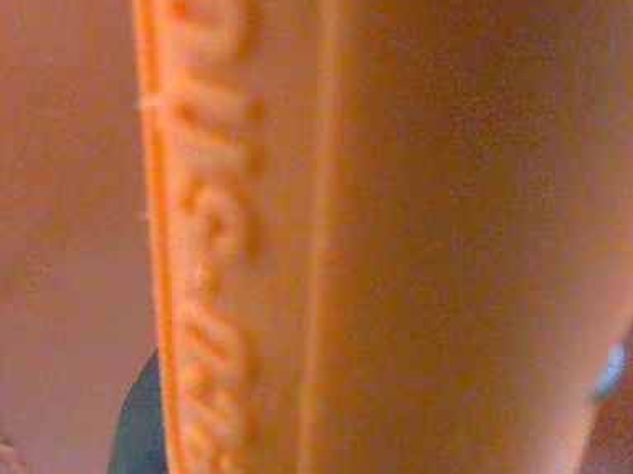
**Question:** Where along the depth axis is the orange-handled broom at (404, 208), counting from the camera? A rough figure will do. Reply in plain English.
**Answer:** The depth of the orange-handled broom at (404, 208) is 48 millimeters.

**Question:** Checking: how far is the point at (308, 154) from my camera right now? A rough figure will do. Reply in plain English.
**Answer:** The distance between the lens and the point at (308, 154) is 48 millimeters.

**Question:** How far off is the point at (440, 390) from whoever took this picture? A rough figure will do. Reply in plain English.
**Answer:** The point at (440, 390) has a depth from the camera of 53 millimeters.

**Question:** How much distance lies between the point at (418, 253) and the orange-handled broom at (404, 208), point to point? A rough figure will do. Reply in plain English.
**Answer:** The point at (418, 253) and the orange-handled broom at (404, 208) sit about 4 millimeters from each other.

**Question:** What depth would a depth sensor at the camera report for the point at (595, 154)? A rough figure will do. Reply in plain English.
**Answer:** The estimated depth of the point at (595, 154) from the camera is 46 millimeters.

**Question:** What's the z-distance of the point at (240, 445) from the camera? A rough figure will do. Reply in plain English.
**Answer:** The point at (240, 445) has a depth from the camera of 62 millimeters.

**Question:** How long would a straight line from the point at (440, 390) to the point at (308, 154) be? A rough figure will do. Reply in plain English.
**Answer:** The vector from the point at (440, 390) to the point at (308, 154) has a length of 21 millimeters.

